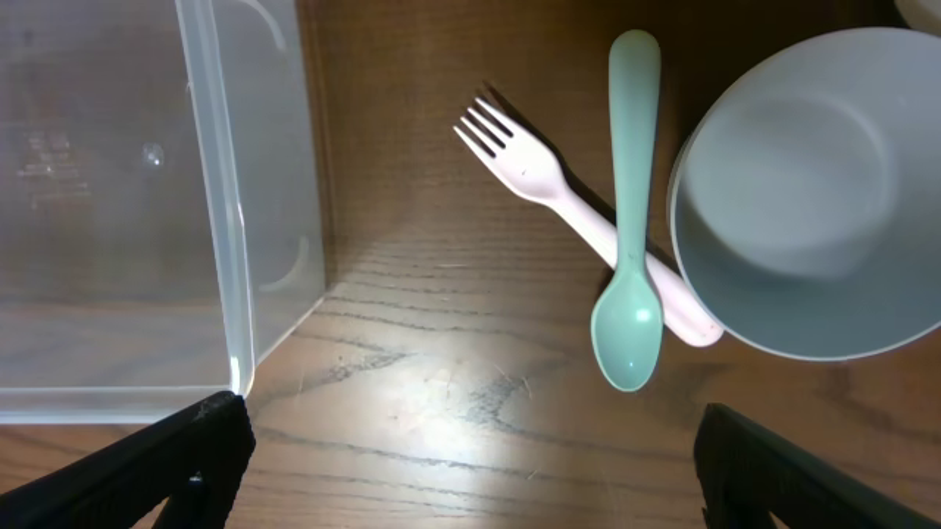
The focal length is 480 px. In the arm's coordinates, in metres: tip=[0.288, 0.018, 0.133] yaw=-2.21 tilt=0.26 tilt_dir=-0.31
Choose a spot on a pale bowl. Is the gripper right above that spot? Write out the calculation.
Pale bowl: pixel (815, 199)
Spot straight below the gripper: (493, 278)
Offset right in the image ≈ 0.146 m
Offset up in the image ≈ 0.042 m
Image right, in the arm's axes = (cos(yaw), sin(yaw)) = (cos(-2.21), sin(-2.21)) = (-0.597, -0.803)
Image up, in the arm's axes = (-sin(yaw), cos(yaw)) = (0.803, -0.597)
Move = offset right * image right + offset up * image up = 0.146 * (-0.597, -0.803) + 0.042 * (0.803, -0.597) = (-0.053, -0.142) m
Target = tip + move = (0.288, 0.018) + (-0.053, -0.142) = (0.235, -0.124) m
Distance to move = sqrt((-0.053)^2 + (-0.142)^2) = 0.152 m
Lined up (within 0.02 m)? 0.152 >= 0.02, so no
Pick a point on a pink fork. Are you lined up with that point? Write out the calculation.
Pink fork: pixel (559, 191)
Spot straight below the gripper: (493, 278)
Offset right in the image ≈ 0.031 m
Offset up in the image ≈ 0.044 m
Image right, in the arm's axes = (cos(yaw), sin(yaw)) = (cos(-2.21), sin(-2.21)) = (-0.597, -0.803)
Image up, in the arm's axes = (-sin(yaw), cos(yaw)) = (0.803, -0.597)
Move = offset right * image right + offset up * image up = 0.031 * (-0.597, -0.803) + 0.044 * (0.803, -0.597) = (0.017, -0.051) m
Target = tip + move = (0.288, 0.018) + (0.017, -0.051) = (0.305, -0.033) m
Distance to move = sqrt(0.017^2 + (-0.051)^2) = 0.054 m
Lined up (within 0.02 m)? 0.054 >= 0.02, so no
